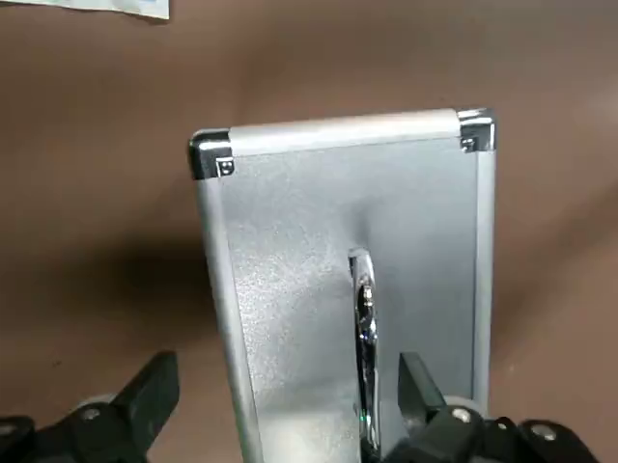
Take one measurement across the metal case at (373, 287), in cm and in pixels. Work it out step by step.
Real size ≈ 15.3 cm
Opposite edges: (215, 301), (490, 278)
Apparent size = √((490 - 215)² + (301 - 278)²) = 276 px
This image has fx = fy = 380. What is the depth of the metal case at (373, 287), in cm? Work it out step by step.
Distance = focal length × real size / apparent size = 380 × 15.3 / 276 = 21.1 cm
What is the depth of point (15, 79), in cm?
29.9
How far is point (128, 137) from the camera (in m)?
0.32
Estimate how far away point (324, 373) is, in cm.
22.0
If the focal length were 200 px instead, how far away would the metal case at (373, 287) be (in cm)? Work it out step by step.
Distance = focal length × real size / apparent size = 200 × 15.3 / 276 = 11.1 cm
